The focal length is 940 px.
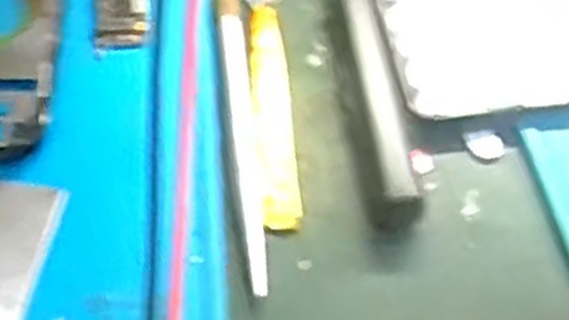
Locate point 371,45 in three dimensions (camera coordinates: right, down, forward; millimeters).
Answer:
(31, -41, 340)

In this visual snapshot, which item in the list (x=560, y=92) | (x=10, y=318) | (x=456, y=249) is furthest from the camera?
(x=560, y=92)

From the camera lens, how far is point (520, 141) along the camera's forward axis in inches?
12.90

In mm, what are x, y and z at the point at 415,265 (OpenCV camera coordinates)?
(41, 33, 300)

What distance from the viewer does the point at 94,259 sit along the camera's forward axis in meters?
0.287

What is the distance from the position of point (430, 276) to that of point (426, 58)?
8.4 cm

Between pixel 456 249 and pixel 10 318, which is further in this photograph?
pixel 456 249

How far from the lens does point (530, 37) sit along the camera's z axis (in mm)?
349

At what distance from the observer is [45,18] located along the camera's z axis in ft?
1.120

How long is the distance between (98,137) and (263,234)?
0.066 metres

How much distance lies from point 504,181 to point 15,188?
6.34 inches

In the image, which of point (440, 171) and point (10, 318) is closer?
point (10, 318)

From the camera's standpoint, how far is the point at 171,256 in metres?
0.264

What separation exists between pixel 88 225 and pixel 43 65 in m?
0.066

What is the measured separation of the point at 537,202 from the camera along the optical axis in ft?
1.028

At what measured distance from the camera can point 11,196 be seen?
0.985ft

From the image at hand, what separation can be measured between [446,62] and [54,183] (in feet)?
0.470

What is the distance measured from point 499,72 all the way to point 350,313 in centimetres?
10.8

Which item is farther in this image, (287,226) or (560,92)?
(560,92)

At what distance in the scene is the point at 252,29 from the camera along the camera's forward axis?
0.353 m

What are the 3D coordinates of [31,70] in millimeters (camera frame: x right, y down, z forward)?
(-89, -31, 325)

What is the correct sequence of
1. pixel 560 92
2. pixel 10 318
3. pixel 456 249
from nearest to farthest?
pixel 10 318 → pixel 456 249 → pixel 560 92

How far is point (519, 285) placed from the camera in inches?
11.67
